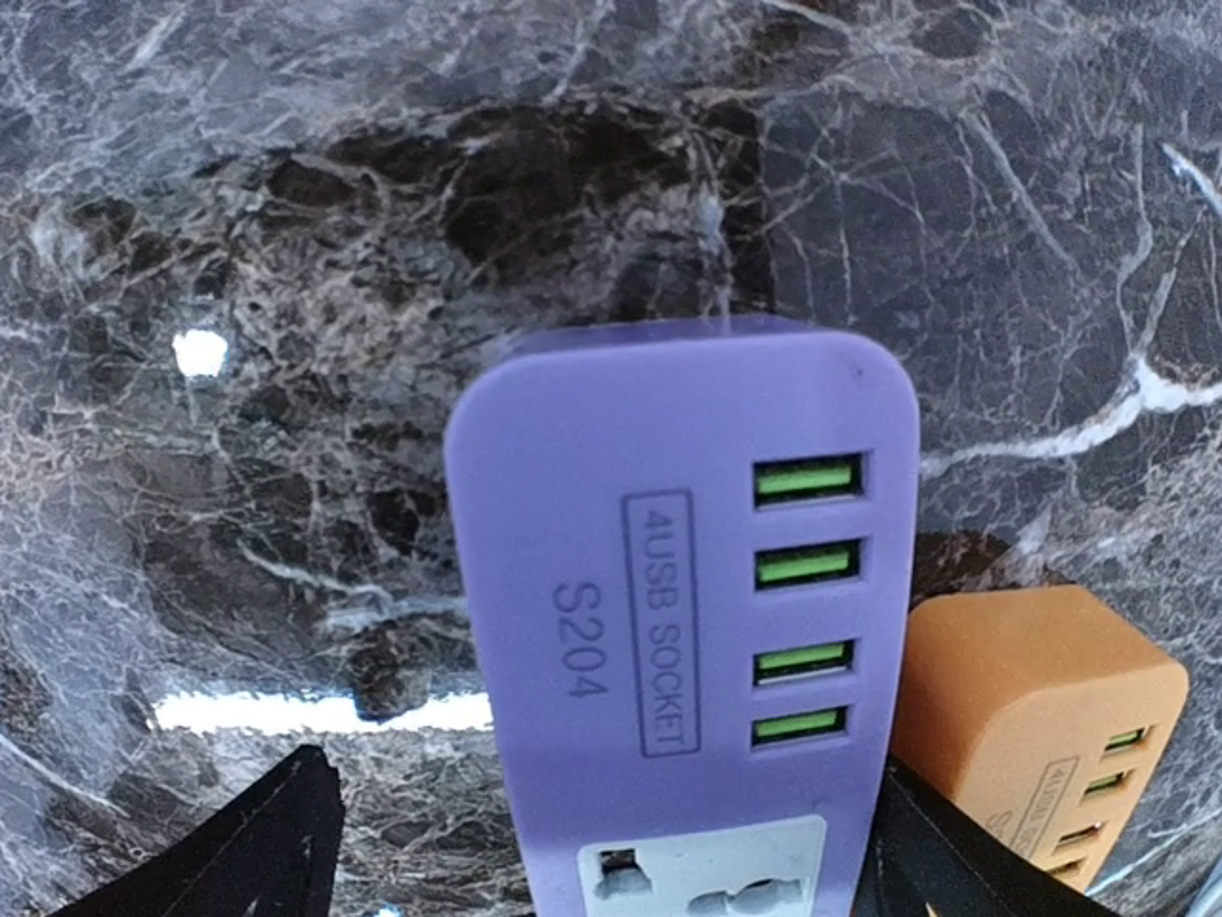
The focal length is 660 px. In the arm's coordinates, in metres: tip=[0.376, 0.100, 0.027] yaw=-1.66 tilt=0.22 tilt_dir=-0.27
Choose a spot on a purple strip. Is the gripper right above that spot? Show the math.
Purple strip: at (678, 612)
Going straight down, the gripper lands at: (595, 792)
Offset right in the picture ≈ 0.008 m
Offset up in the picture ≈ 0.041 m
Picture right, in the arm's axes = (cos(yaw), sin(yaw)) = (cos(-1.66), sin(-1.66)) = (-0.089, -0.996)
Picture up, in the arm's axes = (-sin(yaw), cos(yaw)) = (0.996, -0.089)
Move = offset right · picture right + offset up · picture up = 0.008 · (-0.089, -0.996) + 0.041 · (0.996, -0.089) = (0.040, -0.012) m
Goal = tip + move = (0.376, 0.100) + (0.040, -0.012) = (0.416, 0.088) m
Distance to move = √(0.040² + (-0.012)²) = 0.042 m
Lined up (within 0.02 m)? 0.042 ≥ 0.02, so no
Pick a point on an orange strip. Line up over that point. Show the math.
Orange strip: at (1041, 736)
Going straight down, the gripper lands at: (595, 792)
Offset right in the picture ≈ 0.064 m
Offset up in the picture ≈ 0.016 m
Picture right, in the arm's axes = (cos(yaw), sin(yaw)) = (cos(-1.66), sin(-1.66)) = (-0.089, -0.996)
Picture up, in the arm's axes = (-sin(yaw), cos(yaw)) = (0.996, -0.089)
Move = offset right · picture right + offset up · picture up = 0.064 · (-0.089, -0.996) + 0.016 · (0.996, -0.089) = (0.010, -0.065) m
Goal = tip + move = (0.376, 0.100) + (0.010, -0.065) = (0.386, 0.035) m
Distance to move = √(0.010² + (-0.065)²) = 0.066 m
Lined up before the move (within 0.02 m)? 0.066 ≥ 0.02, so no
